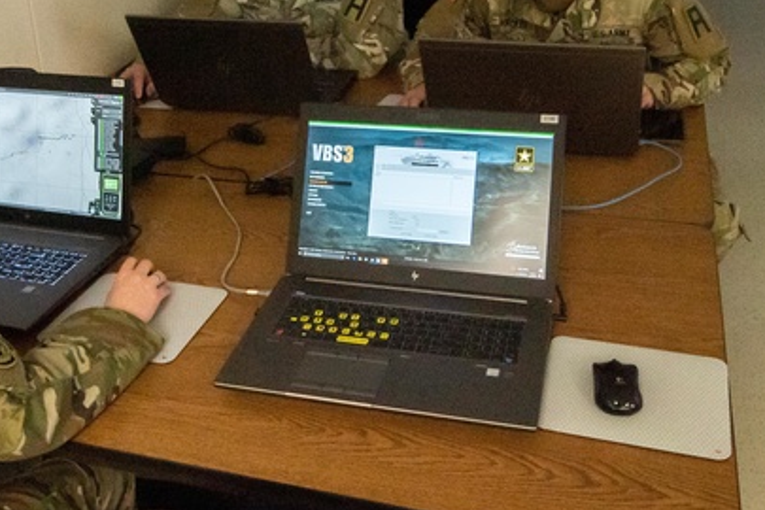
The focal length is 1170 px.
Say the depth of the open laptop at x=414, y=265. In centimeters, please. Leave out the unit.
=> 175
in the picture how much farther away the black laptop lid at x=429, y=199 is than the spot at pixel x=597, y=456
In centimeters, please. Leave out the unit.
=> 30
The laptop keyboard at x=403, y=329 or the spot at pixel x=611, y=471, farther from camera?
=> laptop keyboard at x=403, y=329
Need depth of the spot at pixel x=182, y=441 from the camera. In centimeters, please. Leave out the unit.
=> 152
